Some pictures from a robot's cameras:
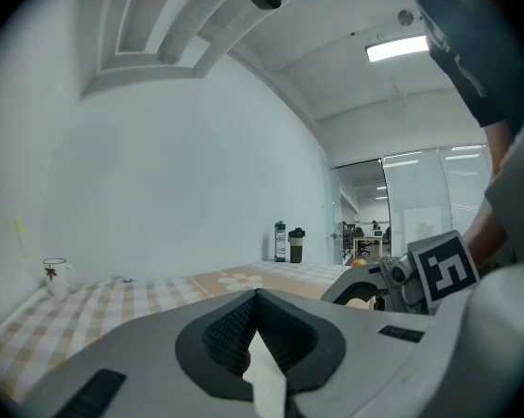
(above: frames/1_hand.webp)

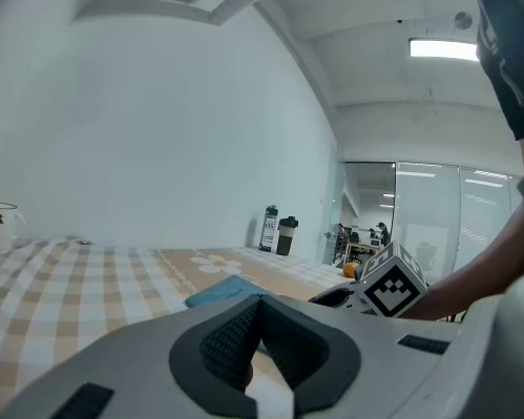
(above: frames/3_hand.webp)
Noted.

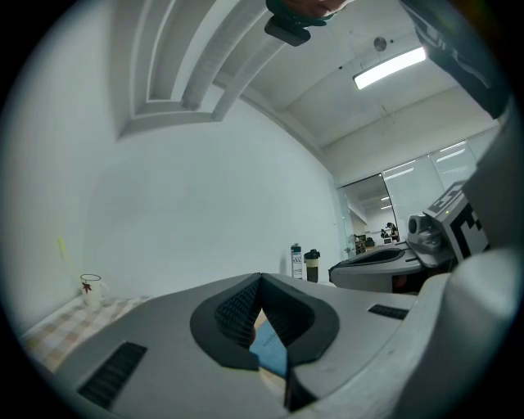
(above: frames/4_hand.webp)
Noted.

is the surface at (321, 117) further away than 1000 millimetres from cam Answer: yes
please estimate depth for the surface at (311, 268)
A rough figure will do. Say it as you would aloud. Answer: seven hundred two millimetres
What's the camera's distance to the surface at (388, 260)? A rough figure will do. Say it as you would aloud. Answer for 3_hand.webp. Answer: one hundred fifty-five millimetres
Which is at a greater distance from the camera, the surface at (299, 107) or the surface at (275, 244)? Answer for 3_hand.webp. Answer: the surface at (299, 107)
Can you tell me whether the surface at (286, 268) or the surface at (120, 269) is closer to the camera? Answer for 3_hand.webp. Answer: the surface at (120, 269)
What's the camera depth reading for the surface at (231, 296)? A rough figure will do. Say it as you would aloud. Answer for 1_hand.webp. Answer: ninety-one millimetres
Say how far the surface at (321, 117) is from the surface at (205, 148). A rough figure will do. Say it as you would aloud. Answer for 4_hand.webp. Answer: two thousand five hundred eighty-six millimetres
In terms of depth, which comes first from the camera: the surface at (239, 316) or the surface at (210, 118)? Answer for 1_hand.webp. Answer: the surface at (239, 316)
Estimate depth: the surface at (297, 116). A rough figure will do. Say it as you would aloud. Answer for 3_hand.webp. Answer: one thousand two hundred seventeen millimetres
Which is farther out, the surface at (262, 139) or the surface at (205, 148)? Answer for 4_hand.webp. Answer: the surface at (262, 139)
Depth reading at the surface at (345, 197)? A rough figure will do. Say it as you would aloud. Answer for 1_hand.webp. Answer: three thousand three hundred ninety-three millimetres
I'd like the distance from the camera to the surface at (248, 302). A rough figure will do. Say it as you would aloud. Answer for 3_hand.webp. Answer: ninety-five millimetres
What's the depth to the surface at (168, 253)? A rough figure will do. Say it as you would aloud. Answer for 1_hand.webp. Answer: four hundred seventy-four millimetres
